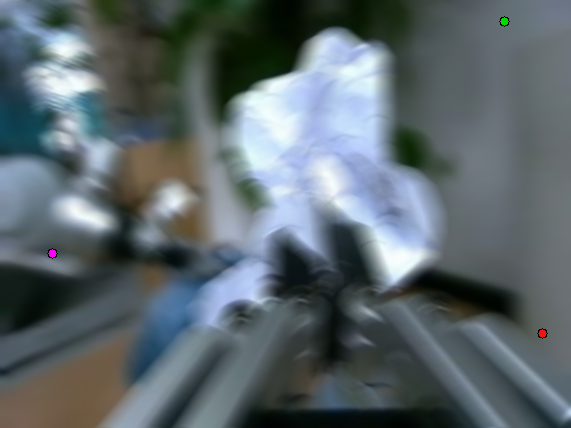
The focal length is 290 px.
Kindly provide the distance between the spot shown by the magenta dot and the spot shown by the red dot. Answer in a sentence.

The spot shown by the magenta dot and the spot shown by the red dot sit about 109.9 centimeters from each other.

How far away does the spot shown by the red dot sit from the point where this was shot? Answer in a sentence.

In this image, the depth of the spot shown by the red dot is roughly 74.6 centimeters.

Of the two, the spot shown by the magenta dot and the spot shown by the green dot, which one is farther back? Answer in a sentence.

Of the spot shown by the magenta dot and the spot shown by the green dot, the one farther from the camera is the spot shown by the green dot.

